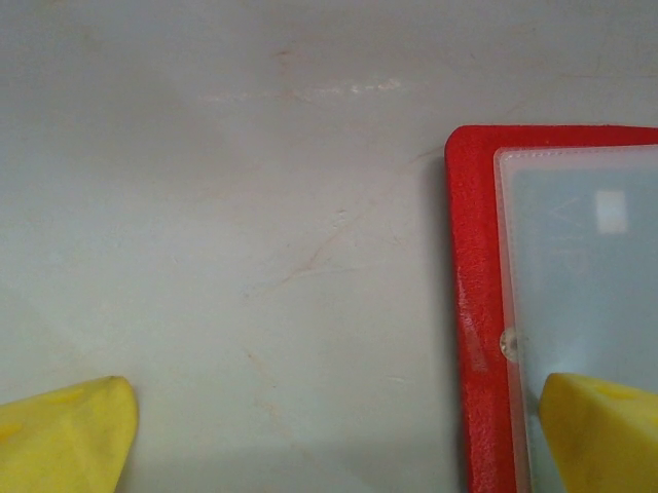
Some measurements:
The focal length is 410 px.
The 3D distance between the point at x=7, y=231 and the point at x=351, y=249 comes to 83 mm.
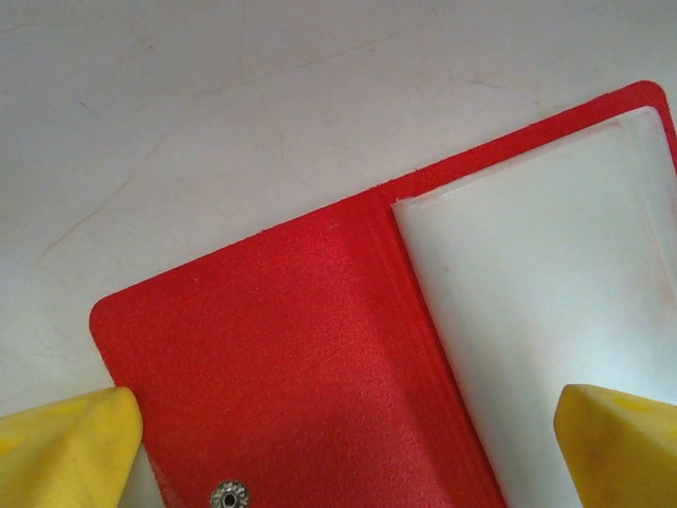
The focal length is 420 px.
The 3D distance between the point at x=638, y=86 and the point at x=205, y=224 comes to 124 mm.
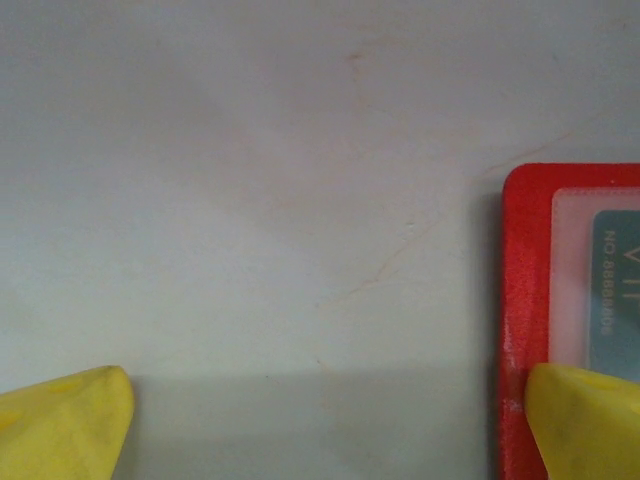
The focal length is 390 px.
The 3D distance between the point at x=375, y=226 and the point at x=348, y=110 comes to 31 mm.
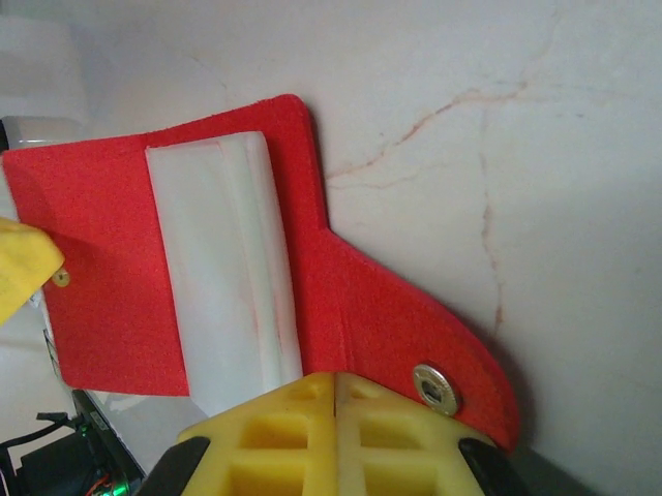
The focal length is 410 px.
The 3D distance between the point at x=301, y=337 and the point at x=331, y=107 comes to 55 mm.
